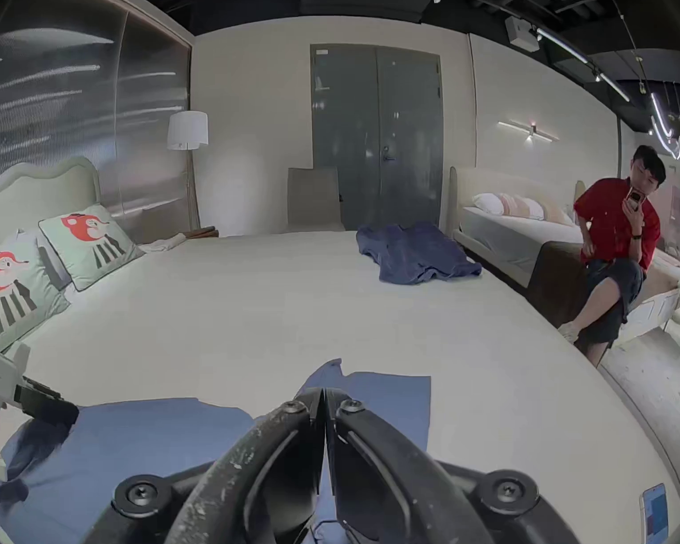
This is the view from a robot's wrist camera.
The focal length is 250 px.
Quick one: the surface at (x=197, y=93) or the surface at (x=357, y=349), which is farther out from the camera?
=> The surface at (x=197, y=93).
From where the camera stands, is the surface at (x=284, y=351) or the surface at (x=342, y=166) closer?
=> The surface at (x=284, y=351).
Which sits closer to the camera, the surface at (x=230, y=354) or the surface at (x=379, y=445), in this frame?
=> The surface at (x=379, y=445).
